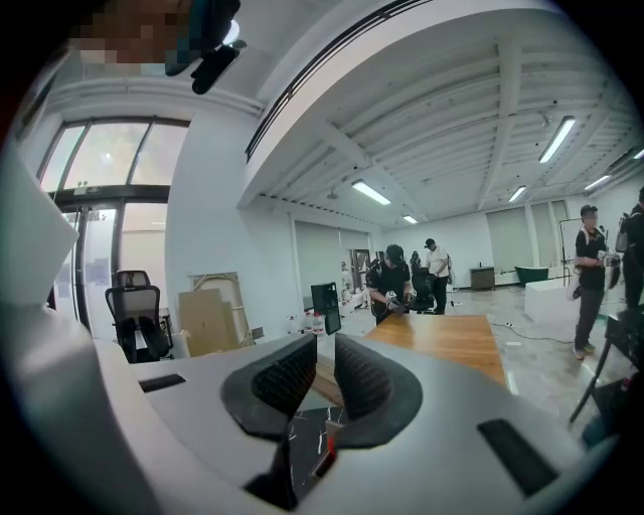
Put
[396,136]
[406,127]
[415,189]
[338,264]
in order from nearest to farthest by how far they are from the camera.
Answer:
[406,127]
[396,136]
[415,189]
[338,264]

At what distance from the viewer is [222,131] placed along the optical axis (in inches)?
94.14

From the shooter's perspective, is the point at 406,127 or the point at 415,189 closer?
the point at 406,127

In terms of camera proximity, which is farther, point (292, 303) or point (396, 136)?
point (292, 303)

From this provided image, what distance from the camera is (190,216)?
2072 millimetres

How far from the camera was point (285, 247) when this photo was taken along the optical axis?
3.327m

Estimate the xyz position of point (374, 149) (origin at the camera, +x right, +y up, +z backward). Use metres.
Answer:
(0.731, 1.555, -1.853)

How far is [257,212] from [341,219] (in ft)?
8.580

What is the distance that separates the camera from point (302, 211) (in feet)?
12.123

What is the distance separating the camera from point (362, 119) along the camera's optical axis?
1344 mm

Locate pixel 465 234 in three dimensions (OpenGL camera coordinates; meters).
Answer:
(4.963, 0.798, -4.165)

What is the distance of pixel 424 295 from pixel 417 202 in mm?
2685

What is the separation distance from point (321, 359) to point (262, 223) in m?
2.728

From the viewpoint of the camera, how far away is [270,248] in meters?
3.067

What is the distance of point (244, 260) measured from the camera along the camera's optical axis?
265.8 cm

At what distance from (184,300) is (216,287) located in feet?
1.811

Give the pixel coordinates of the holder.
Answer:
[335,433]

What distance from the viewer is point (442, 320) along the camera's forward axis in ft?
4.061
